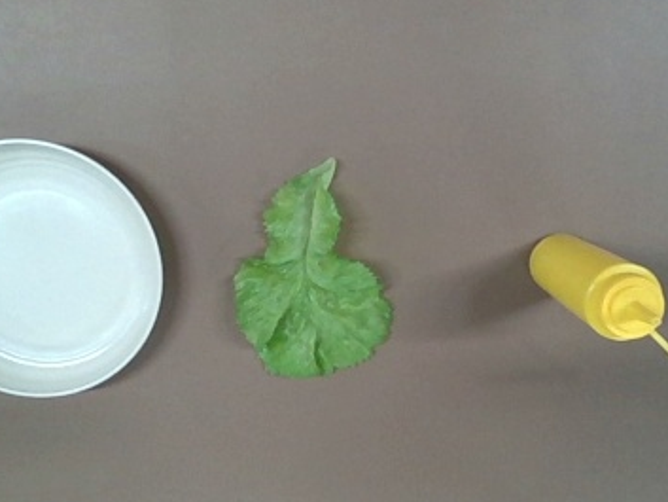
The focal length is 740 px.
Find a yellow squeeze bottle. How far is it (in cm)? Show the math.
Pixel: (606, 288)
Opposite edges: (615, 340), (652, 274)
Apparent span = √((652 - 615)² + (340 - 274)²) = 76 px
Real span ≈ 4.5 cm
Depth = focal length · real span / apparent span = 740 · 4.5 / 76 = 43.8 cm
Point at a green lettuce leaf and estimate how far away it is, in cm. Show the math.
Pixel: (315, 315)
Opposite edges: (271, 202), (336, 370)
Apparent span = √((336 - 271)² + (370 - 202)²) = 180 px
Real span ≈ 14.2 cm
Depth = focal length · real span / apparent span = 740 · 14.2 / 180 = 58.4 cm
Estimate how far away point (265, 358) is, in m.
0.577
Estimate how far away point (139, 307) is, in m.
0.563
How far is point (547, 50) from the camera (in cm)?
54.1
